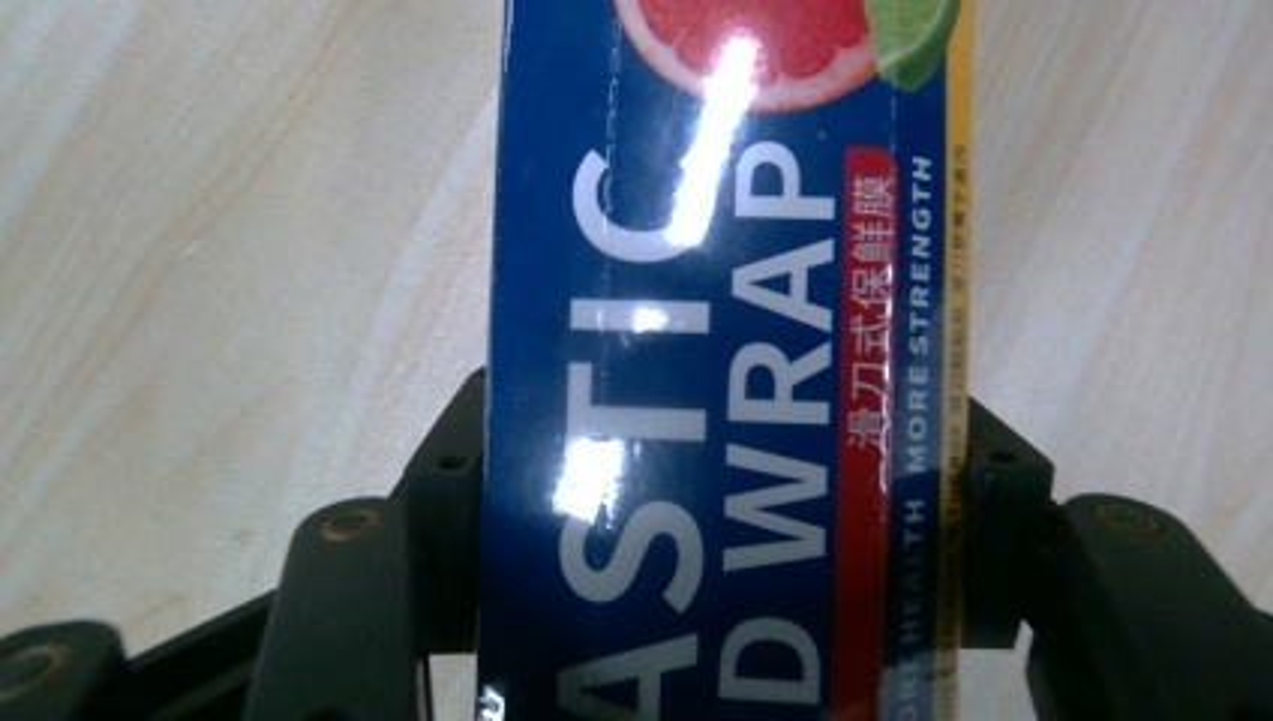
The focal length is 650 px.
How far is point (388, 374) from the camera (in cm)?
11.4
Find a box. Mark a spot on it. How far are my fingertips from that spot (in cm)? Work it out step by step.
Where the fingertips would meet: at (692, 404), depth ≈ 11.4 cm
Box: at (728, 422), depth ≈ 5.6 cm
Ahead = object depth - fingertip depth = 5.6 - 11.4 = -5.8 cm
Right of the fingertips ≈ -0.2 cm
Down from the fingertips ≈ -0.2 cm
Distance = √(ahead² + right² + down²) = √((-5.8)² + (-0.2)² + (-0.2)²) = 5.8 cm
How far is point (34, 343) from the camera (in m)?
0.111
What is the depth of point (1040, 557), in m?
0.066
